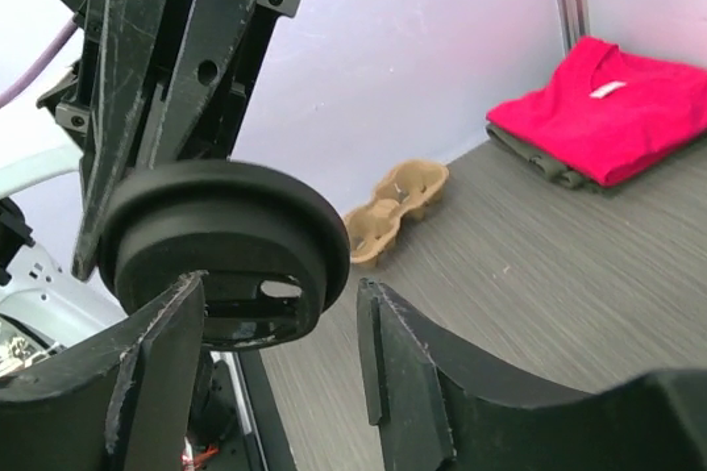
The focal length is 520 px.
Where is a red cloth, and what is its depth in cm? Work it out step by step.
Pixel: (604, 108)
Endpoints: (540, 167), (671, 62)
Size in pixels = √((671 − 540)² + (167 − 62)²) = 168 px
Actual size ≈ 23.5 cm
Distance = focal length × actual size ÷ size in pixels = 520 × 23.5 ÷ 168 = 72.7 cm
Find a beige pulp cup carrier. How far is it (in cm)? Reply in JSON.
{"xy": [394, 208], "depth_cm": 73.3}
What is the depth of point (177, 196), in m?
0.155
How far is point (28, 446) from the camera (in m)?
0.052
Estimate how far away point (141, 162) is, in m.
0.179
